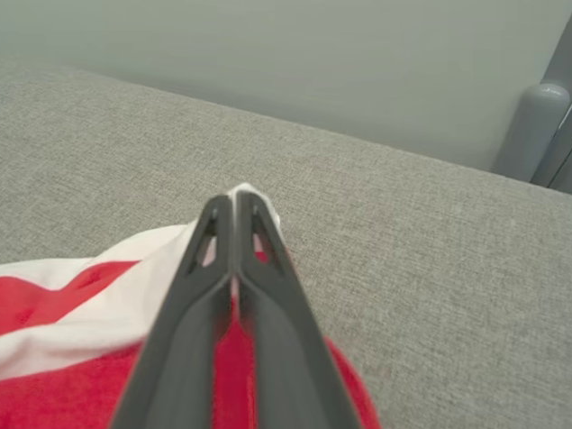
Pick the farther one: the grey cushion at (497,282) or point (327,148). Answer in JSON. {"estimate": "point (327,148)"}
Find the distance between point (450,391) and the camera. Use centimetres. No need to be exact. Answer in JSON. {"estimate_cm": 16}
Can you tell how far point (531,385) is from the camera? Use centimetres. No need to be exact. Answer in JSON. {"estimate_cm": 16}
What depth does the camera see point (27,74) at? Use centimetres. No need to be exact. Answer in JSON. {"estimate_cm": 30}
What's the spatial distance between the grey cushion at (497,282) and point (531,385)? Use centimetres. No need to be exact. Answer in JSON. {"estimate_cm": 4}
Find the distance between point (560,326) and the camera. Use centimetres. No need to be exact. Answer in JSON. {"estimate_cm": 18}
